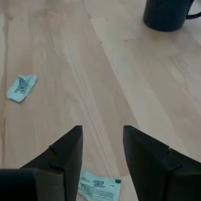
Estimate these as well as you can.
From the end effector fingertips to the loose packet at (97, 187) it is 127mm.
